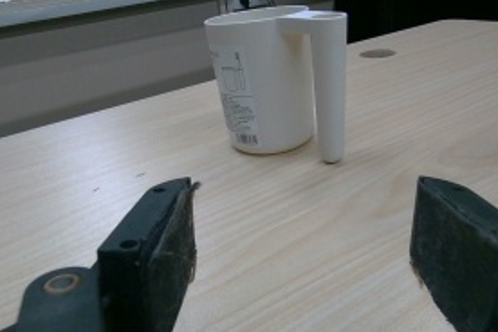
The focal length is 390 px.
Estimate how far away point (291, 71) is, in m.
0.268
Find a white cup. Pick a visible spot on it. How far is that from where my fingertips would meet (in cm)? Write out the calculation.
Where the fingertips would meet: pixel (305, 201), depth ≈ 11.4 cm
White cup: pixel (278, 44), depth ≈ 25.5 cm
Forward = object depth - fingertip depth = 25.5 - 11.4 = 14.1 cm
Right of the fingertips ≈ -0.6 cm
Down from the fingertips ≈ -9.3 cm
Distance = √(forward² + right² + down²) = √(14.1² + (-0.6)² + (-9.3)²) = 16.9 cm
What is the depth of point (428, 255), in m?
0.093
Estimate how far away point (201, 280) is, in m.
0.190
